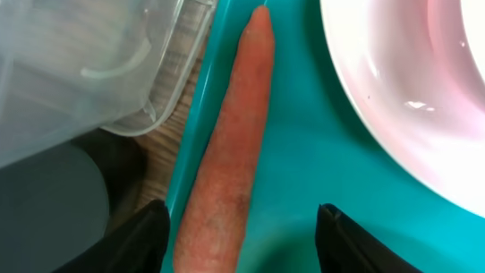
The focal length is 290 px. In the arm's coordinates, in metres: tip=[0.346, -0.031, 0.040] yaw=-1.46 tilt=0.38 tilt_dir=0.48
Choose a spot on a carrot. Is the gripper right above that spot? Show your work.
Carrot: pixel (213, 224)
Going straight down, the gripper lands at: (249, 188)
Offset right in the image ≈ -0.014 m
Offset up in the image ≈ -0.014 m
Image right, in the arm's axes = (cos(yaw), sin(yaw)) = (cos(-1.46), sin(-1.46)) = (0.111, -0.994)
Image up, in the arm's axes = (-sin(yaw), cos(yaw)) = (0.994, 0.111)
Move = offset right × image right + offset up × image up = -0.014 × (0.111, -0.994) + (-0.014) × (0.994, 0.111) = (-0.015, 0.012) m
Target = tip + move = (0.346, -0.031) + (-0.015, 0.012) = (0.331, -0.019) m
Distance to move = √((-0.015)² + 0.012²) = 0.019 m
Lined up (within 0.02 m)? 0.019 < 0.02, so yes
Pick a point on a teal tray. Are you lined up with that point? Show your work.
Teal tray: pixel (325, 165)
Going straight down, the gripper lands at: (249, 188)
Offset right in the image ≈ 0.032 m
Offset up in the image ≈ 0.007 m
Image right, in the arm's axes = (cos(yaw), sin(yaw)) = (cos(-1.46), sin(-1.46)) = (0.111, -0.994)
Image up, in the arm's axes = (-sin(yaw), cos(yaw)) = (0.994, 0.111)
Move = offset right × image right + offset up × image up = 0.032 × (0.111, -0.994) + 0.007 × (0.994, 0.111) = (0.011, -0.031) m
Target = tip + move = (0.346, -0.031) + (0.011, -0.031) = (0.357, -0.062) m
Distance to move = √(0.011² + (-0.031)²) = 0.033 m
Lined up (within 0.02 m)? 0.033 ≥ 0.02, so no
